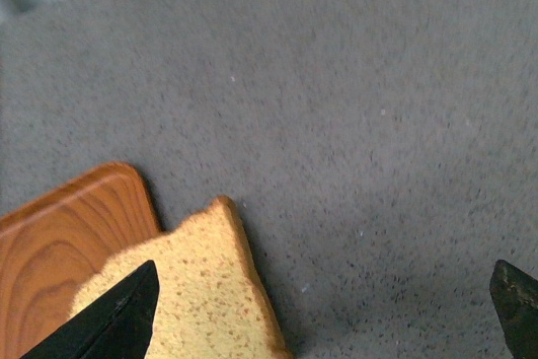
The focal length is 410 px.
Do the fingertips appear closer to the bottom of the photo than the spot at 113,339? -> No.
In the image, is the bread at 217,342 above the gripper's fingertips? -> No.
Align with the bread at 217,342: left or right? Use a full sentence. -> To bring the tool in line with the bread at 217,342, nudge it left.
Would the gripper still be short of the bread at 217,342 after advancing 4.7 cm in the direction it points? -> Yes
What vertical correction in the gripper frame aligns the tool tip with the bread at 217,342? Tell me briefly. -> Shift 13.2 cm down.
